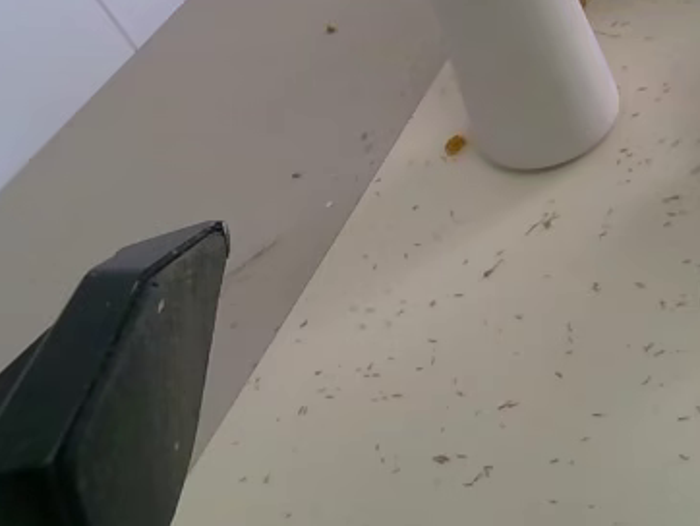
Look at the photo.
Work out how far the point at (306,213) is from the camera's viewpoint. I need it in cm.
42.7 cm
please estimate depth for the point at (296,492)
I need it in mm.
306 mm
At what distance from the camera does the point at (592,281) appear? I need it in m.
0.306 m
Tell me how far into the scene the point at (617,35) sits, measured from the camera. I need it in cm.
40.8 cm
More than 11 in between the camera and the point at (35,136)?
yes
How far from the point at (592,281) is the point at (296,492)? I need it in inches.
5.7 in
